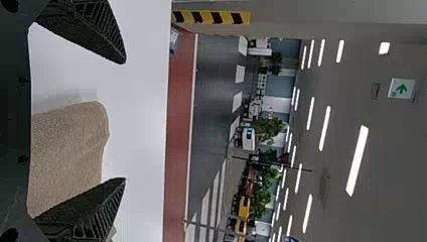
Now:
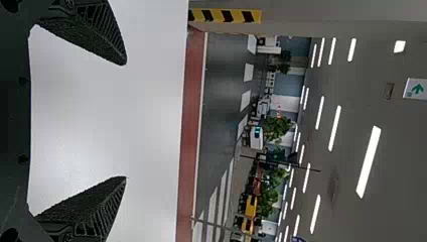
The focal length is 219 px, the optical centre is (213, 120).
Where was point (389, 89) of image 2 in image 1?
[375, 89]
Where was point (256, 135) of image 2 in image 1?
[248, 136]
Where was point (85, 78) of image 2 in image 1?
[61, 73]
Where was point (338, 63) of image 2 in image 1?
[327, 64]
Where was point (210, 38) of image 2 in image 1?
[201, 40]
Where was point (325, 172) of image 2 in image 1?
[317, 172]
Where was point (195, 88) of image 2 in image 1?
[186, 89]
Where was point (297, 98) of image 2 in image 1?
[288, 99]
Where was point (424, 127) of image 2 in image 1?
[408, 126]
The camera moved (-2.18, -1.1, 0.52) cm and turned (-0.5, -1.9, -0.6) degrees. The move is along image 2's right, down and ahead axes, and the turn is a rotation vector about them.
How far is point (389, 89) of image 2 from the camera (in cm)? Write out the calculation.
Same point in image 1: (375, 89)
Lens distortion: small
Without the rotation = (375, 89) rotated by (0.5, 1.9, 0.6) degrees = (387, 88)
Shift in x = 387 - 389 = -2 px, too small to triangulate
Depth by eye ≈ 335.2 cm
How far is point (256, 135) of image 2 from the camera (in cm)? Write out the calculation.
Same point in image 1: (248, 136)
Lens distortion: small
Without the rotation = (248, 136) rotated by (0.5, 1.9, 0.6) degrees = (255, 135)
Shift in x = 255 - 256 = -1 px, too small to triangulate
Depth by eye ≈ 759.6 cm
